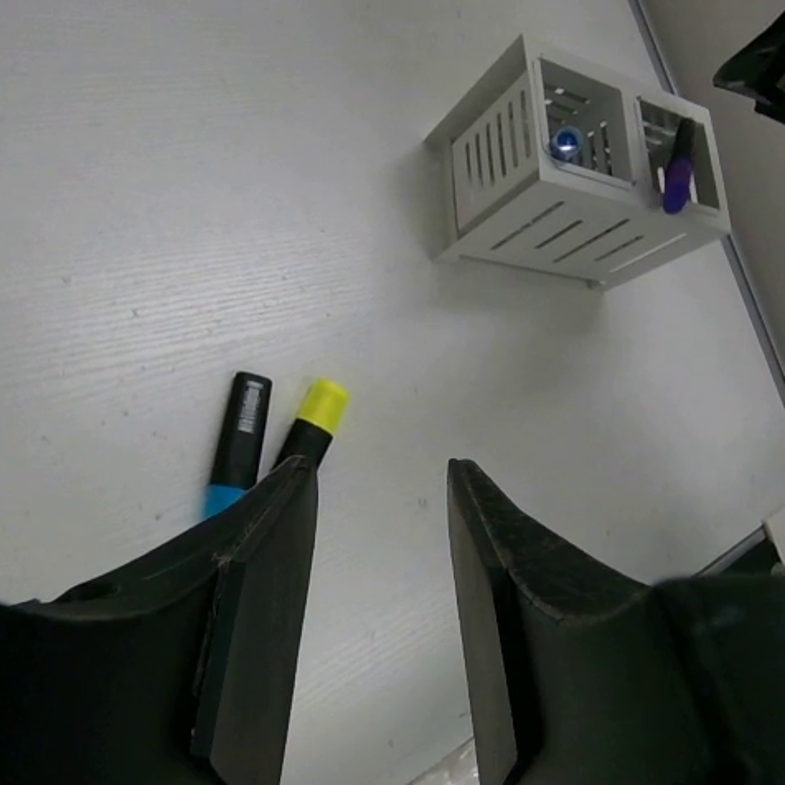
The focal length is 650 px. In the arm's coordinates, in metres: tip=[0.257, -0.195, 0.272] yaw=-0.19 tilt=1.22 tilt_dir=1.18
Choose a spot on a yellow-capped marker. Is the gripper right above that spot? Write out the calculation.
Yellow-capped marker: pixel (314, 427)
Spot straight below the gripper: (179, 538)
Error right in the image ≈ 0.074 m
Error up in the image ≈ 0.070 m
Image right, in the arm's axes = (cos(yaw), sin(yaw)) = (cos(-0.19), sin(-0.19)) = (0.982, -0.189)
Image up, in the arm's axes = (-sin(yaw), cos(yaw)) = (0.189, 0.982)
Move = error right × image right + error up × image up = 0.074 × (0.982, -0.189) + 0.070 × (0.189, 0.982) = (0.086, 0.055) m
New position = tip + move = (0.257, -0.195) + (0.086, 0.055) = (0.343, -0.140) m
Distance to move = √(0.086² + 0.055²) = 0.102 m
Lined up (within 0.02 m)? 0.102 ≥ 0.02, so no
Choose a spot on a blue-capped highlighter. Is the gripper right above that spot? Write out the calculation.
Blue-capped highlighter: pixel (233, 474)
Spot straight below the gripper: (179, 538)
Error right in the image ≈ 0.024 m
Error up in the image ≈ 0.037 m
Image right, in the arm's axes = (cos(yaw), sin(yaw)) = (cos(-0.19), sin(-0.19)) = (0.982, -0.189)
Image up, in the arm's axes = (-sin(yaw), cos(yaw)) = (0.189, 0.982)
Move = error right × image right + error up × image up = 0.024 × (0.982, -0.189) + 0.037 × (0.189, 0.982) = (0.031, 0.032) m
New position = tip + move = (0.257, -0.195) + (0.031, 0.032) = (0.288, -0.163) m
Distance to move = √(0.031² + 0.032²) = 0.045 m
Lined up (within 0.02 m)? 0.045 ≥ 0.02, so no
